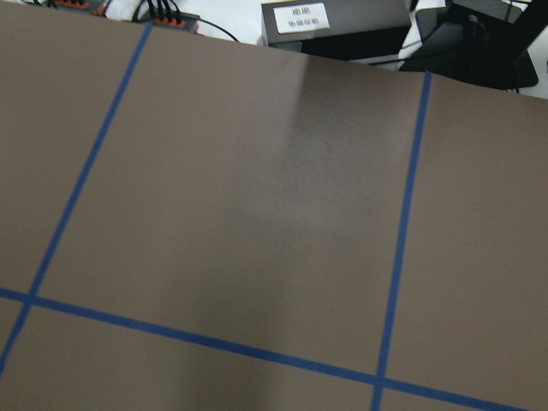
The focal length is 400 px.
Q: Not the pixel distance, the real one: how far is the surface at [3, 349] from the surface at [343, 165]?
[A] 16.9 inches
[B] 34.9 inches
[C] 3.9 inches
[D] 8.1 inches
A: [A]
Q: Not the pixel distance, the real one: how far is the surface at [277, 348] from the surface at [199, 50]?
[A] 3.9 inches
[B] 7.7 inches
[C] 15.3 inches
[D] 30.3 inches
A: [C]
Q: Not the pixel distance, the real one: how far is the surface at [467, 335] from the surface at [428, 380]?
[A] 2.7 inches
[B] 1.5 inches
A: [A]
